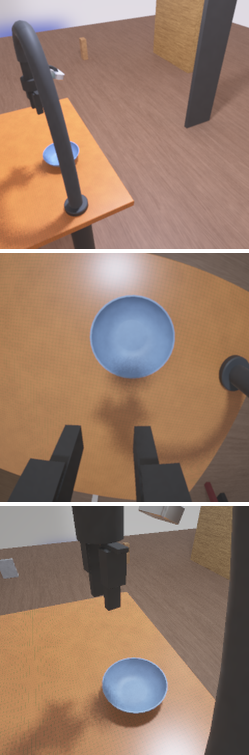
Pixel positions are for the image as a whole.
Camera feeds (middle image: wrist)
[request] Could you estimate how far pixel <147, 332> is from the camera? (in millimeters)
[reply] 377 millimeters.
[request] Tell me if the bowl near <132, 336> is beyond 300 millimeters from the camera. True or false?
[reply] True.
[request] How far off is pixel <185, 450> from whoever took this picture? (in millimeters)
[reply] 497 millimeters.
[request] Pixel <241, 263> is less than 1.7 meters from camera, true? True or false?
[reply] True.
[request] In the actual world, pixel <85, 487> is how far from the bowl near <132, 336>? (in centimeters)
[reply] 52.3 centimeters.
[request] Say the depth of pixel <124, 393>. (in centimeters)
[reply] 42.9 centimeters.
